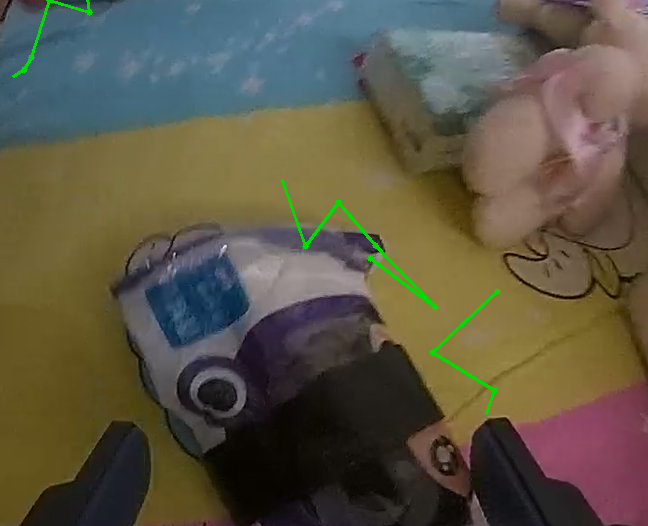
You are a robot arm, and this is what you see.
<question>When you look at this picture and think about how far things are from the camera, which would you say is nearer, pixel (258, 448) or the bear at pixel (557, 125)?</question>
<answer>pixel (258, 448)</answer>
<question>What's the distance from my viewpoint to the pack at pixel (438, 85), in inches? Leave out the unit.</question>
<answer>7</answer>
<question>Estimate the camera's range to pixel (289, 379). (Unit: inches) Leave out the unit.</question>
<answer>5</answer>
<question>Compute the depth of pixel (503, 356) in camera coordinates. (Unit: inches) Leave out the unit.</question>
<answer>6</answer>
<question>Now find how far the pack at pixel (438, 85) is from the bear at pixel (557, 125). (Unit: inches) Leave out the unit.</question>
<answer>2</answer>
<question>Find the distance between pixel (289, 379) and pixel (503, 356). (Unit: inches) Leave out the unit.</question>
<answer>3</answer>
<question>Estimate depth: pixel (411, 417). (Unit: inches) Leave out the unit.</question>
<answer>4</answer>
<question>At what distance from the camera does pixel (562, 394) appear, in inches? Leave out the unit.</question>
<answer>6</answer>
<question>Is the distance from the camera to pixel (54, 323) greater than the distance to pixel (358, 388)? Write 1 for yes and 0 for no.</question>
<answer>1</answer>
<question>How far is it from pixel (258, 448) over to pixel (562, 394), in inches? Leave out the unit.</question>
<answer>4</answer>
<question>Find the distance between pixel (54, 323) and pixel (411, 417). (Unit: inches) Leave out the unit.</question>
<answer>4</answer>
